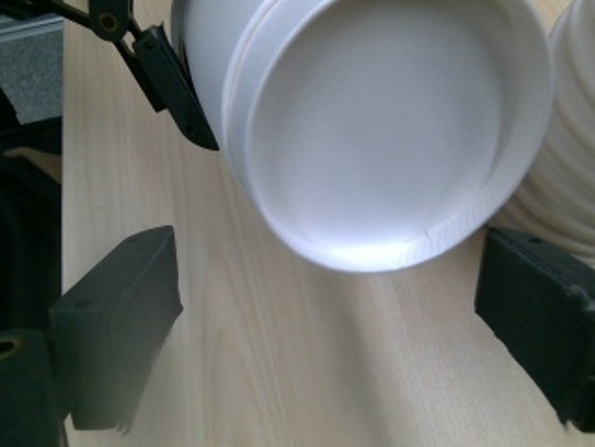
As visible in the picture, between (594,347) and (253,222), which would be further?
(253,222)

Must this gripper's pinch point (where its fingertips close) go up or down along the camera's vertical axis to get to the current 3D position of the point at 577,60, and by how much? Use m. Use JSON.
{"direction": "up", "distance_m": 0.054}

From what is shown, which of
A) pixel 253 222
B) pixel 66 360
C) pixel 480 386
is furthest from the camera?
pixel 253 222

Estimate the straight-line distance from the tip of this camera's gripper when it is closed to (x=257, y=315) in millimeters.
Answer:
77

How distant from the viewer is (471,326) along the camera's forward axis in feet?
0.568

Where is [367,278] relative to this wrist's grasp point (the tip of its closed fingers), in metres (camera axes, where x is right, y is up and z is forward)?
(0.024, -0.018, 0.069)

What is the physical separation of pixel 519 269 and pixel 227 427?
129 mm

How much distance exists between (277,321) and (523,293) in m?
0.111

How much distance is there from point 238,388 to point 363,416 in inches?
2.03

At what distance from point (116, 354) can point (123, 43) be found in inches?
3.63

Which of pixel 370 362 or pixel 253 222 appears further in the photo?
pixel 253 222

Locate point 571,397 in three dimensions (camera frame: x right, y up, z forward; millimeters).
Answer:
(47, -30, 70)

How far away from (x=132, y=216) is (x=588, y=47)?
7.42 inches

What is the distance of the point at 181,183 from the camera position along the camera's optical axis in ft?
0.665

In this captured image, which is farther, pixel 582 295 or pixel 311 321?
pixel 311 321

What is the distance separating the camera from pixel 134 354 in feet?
0.228

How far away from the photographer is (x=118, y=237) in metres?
0.193

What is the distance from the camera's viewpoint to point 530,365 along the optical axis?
0.083m

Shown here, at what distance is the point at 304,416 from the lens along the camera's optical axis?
162 millimetres

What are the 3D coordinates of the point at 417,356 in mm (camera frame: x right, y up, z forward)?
(50, -56, 169)

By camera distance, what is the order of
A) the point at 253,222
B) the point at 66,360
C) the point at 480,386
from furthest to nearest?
the point at 253,222, the point at 480,386, the point at 66,360

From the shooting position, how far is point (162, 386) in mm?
167

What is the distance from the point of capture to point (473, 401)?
0.532ft

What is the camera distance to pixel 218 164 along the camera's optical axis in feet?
0.676

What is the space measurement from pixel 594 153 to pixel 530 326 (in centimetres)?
7.2

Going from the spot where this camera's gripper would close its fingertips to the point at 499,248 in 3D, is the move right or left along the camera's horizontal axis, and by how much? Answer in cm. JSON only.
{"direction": "right", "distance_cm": 3.8}

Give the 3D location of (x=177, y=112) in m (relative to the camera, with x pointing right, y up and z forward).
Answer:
(-0.037, 0.034, 0.125)
